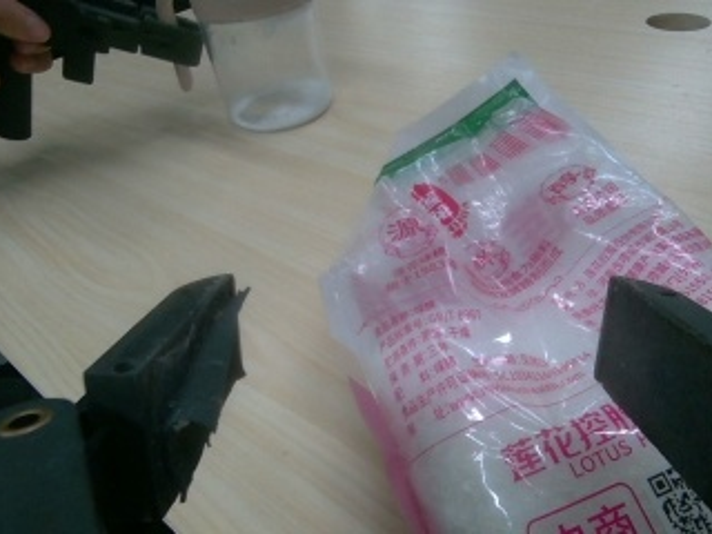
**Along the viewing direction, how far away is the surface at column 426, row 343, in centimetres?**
13.3

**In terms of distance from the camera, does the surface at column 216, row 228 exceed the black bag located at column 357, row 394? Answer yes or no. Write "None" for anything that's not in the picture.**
None

